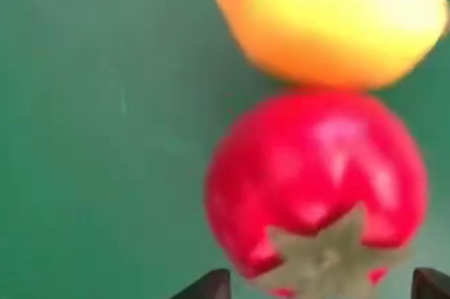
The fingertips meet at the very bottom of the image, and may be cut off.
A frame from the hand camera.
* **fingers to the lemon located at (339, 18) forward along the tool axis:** 4 cm
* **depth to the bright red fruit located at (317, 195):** 12 cm
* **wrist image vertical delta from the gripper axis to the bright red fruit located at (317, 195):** up: 2 cm
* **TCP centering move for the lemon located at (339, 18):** right: 0 cm, then up: 6 cm
